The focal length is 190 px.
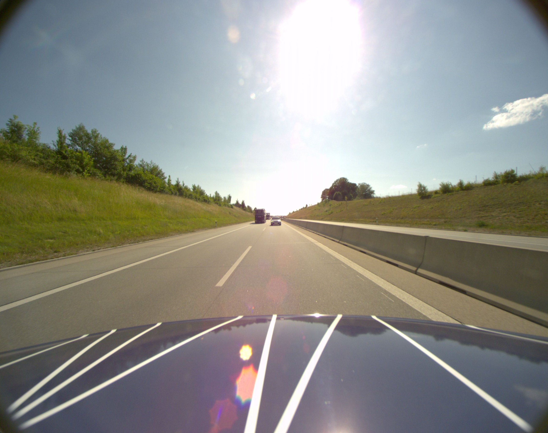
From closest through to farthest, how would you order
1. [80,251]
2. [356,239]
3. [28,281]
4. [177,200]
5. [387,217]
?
[28,281], [356,239], [80,251], [177,200], [387,217]

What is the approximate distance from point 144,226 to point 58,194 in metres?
6.06

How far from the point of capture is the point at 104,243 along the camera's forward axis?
11750 millimetres

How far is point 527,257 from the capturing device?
741 cm

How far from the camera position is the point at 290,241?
12746 millimetres

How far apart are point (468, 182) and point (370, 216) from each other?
16669 millimetres

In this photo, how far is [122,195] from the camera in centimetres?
2035

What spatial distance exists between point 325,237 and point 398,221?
75.7ft

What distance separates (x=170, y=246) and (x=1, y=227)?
7191 millimetres

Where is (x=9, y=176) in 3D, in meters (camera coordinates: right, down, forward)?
(-17.18, -2.74, 12.45)

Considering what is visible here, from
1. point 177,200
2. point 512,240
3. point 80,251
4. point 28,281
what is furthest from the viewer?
point 177,200

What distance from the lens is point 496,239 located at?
12193mm

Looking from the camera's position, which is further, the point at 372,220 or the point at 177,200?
the point at 372,220

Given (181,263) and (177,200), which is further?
(177,200)

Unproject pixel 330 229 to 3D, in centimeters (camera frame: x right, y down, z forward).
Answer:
(381, 71, 1312)

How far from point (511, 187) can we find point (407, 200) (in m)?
17.6

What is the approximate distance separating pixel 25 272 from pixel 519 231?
28485mm

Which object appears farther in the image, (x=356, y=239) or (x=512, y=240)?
(x=512, y=240)

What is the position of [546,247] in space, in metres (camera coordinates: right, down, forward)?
(13.15, 1.37, 9.33)

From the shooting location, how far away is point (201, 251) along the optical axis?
9.80 meters

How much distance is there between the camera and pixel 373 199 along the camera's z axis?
59814 mm

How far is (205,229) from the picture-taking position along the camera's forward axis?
2717 centimetres

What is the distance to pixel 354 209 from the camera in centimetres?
6176
